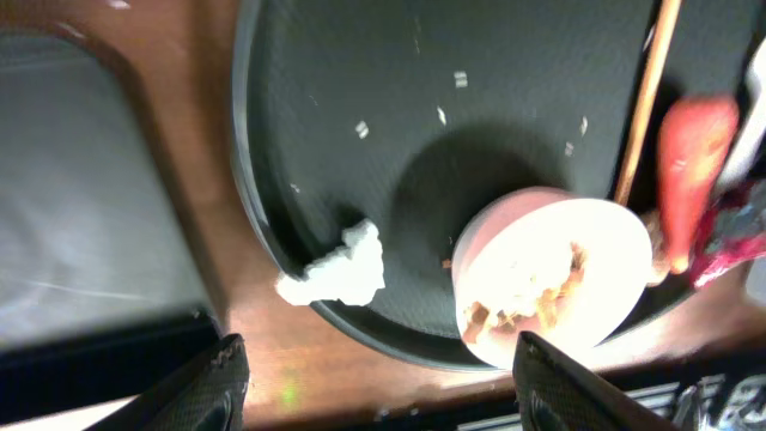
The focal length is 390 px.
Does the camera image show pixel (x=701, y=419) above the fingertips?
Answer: no
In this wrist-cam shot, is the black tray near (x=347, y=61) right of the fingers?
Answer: no
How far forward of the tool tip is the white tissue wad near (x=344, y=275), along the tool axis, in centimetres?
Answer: 11.4 centimetres
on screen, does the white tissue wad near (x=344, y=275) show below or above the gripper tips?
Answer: above
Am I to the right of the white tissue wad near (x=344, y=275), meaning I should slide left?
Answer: yes
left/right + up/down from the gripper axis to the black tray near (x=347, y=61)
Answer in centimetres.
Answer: left by 1.8 centimetres, up by 5.6 centimetres
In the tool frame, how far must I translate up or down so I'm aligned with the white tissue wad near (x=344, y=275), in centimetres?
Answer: down by 5.6 centimetres
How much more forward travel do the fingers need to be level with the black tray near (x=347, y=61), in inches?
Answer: 5.5 inches
